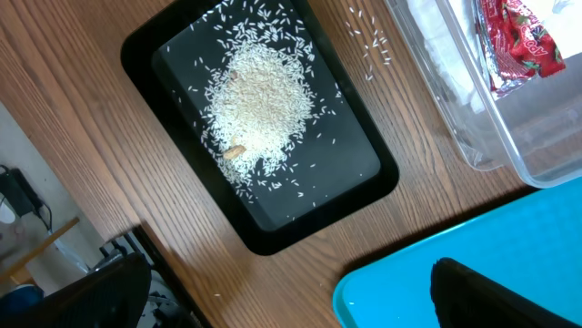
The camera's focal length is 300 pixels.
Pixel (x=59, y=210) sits 1340 millimetres from the camera.
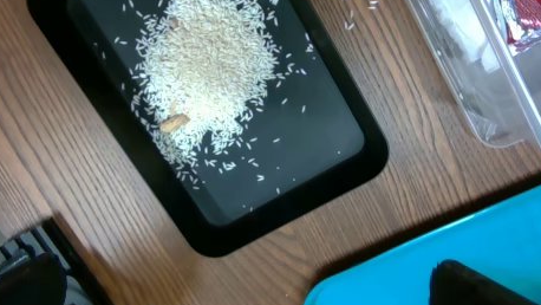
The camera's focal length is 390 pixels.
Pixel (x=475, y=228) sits 367 millimetres from the camera.
